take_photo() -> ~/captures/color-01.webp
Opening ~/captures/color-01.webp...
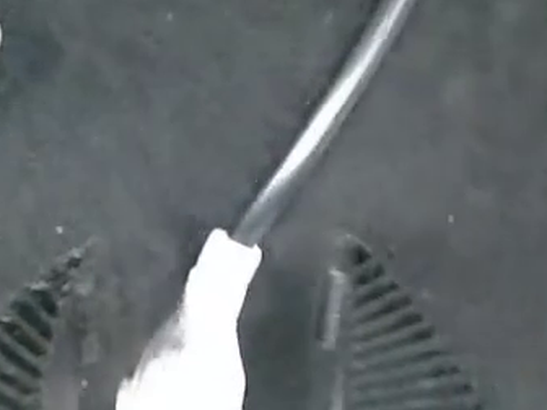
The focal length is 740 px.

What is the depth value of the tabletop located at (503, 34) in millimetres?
127
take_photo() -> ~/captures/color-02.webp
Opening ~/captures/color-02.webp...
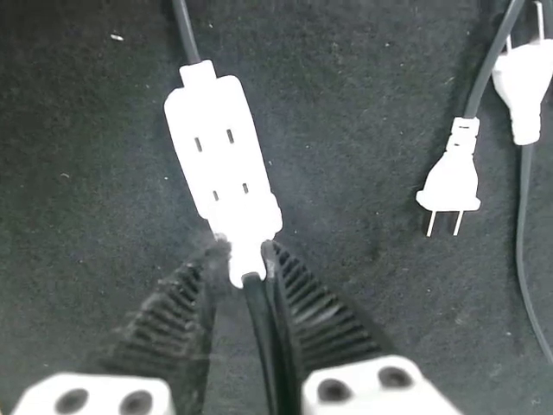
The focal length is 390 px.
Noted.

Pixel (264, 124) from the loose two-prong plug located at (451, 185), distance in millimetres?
80
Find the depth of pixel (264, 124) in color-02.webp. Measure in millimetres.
156
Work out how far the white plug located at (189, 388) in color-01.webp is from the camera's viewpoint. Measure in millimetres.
133
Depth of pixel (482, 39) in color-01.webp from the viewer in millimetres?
127
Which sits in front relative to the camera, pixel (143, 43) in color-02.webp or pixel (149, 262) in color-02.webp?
pixel (143, 43) in color-02.webp
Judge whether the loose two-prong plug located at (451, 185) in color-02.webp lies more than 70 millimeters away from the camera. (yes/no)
Yes
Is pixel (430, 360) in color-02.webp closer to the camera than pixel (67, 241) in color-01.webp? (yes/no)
No
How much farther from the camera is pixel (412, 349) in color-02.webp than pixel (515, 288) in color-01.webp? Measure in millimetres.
63
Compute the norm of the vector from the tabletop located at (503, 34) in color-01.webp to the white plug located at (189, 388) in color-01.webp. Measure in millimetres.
80
